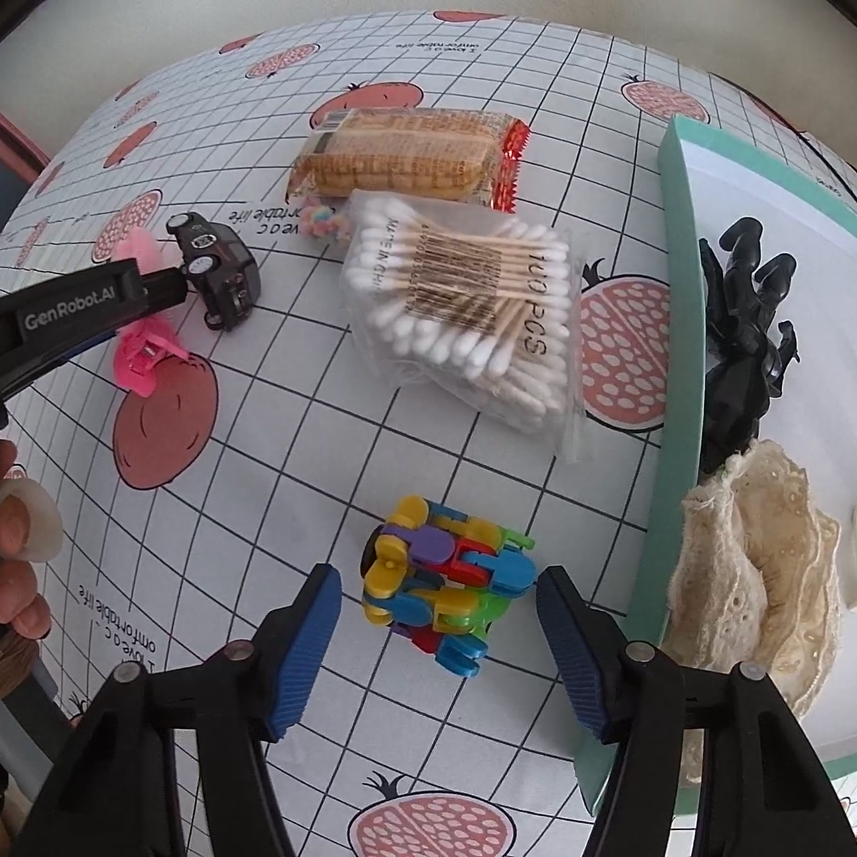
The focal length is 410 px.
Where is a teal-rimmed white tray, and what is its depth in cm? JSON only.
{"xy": [679, 276], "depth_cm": 12.2}
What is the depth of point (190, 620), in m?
0.137
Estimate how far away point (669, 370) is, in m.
0.127
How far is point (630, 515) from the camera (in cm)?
12.5
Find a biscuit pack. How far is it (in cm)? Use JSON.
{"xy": [409, 161], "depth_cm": 12.1}
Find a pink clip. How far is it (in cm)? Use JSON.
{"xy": [142, 355], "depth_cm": 13.7}
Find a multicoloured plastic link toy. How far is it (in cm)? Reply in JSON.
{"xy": [445, 587], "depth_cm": 9.8}
